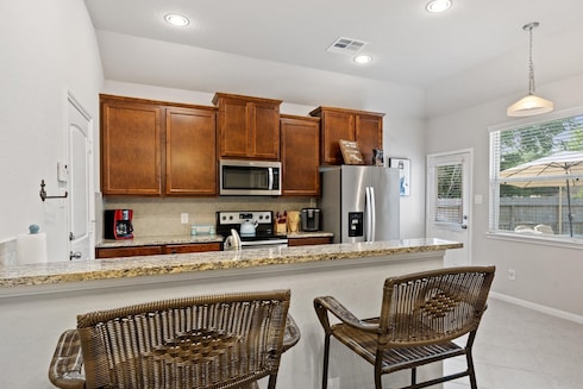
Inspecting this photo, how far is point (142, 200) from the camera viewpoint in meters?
4.10

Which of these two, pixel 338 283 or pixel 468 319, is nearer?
pixel 468 319

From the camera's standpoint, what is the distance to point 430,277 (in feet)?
3.91

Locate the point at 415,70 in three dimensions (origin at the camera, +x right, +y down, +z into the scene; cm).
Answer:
(164, -161, 440)

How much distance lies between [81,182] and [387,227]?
11.0ft

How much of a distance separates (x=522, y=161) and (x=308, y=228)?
2852mm

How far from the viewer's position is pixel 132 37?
142 inches

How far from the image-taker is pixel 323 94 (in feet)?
15.4

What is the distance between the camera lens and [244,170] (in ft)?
13.5

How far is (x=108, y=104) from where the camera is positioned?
147 inches

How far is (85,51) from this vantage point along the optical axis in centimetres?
294

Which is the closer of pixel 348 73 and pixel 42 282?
pixel 42 282

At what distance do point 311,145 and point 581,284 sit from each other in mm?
3449

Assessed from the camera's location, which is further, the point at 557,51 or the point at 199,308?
the point at 557,51

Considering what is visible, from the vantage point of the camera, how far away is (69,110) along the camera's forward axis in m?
2.46

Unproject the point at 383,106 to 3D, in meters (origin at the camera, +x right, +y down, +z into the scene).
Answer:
(1.41, -1.33, 5.12)

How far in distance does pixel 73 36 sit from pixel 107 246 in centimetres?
184

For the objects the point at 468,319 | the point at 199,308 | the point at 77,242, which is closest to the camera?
the point at 199,308

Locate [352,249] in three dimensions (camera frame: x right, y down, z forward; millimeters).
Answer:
(311, 276, 1667)

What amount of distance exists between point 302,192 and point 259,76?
1.52 meters

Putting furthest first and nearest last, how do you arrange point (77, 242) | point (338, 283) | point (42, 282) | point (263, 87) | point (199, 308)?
1. point (263, 87)
2. point (77, 242)
3. point (338, 283)
4. point (42, 282)
5. point (199, 308)

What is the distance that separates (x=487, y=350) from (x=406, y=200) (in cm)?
291

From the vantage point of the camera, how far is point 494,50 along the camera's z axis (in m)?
3.70
